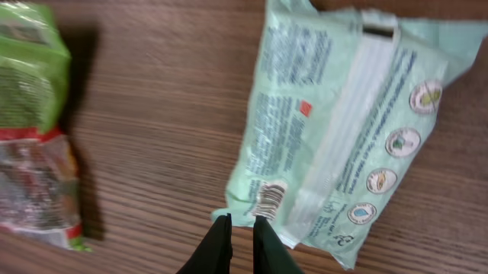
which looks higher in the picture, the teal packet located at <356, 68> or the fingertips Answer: The teal packet located at <356, 68>.
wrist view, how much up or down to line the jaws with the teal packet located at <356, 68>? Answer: 56mm up.
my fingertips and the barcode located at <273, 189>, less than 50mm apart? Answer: Yes.
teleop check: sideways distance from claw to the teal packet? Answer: 42mm right.
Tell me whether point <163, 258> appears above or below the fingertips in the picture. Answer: Below.
